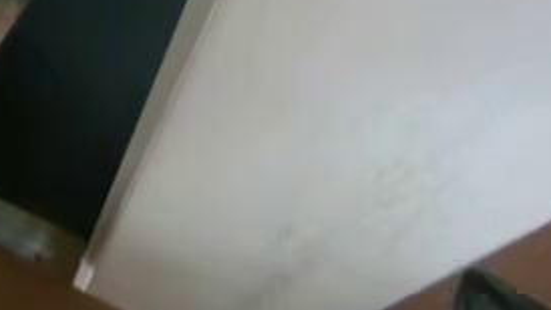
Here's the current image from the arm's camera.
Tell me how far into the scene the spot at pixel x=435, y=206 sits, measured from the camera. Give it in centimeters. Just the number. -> 69.2
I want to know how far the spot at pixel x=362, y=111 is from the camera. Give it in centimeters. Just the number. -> 60.7
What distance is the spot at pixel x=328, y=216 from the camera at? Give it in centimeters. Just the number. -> 76.6
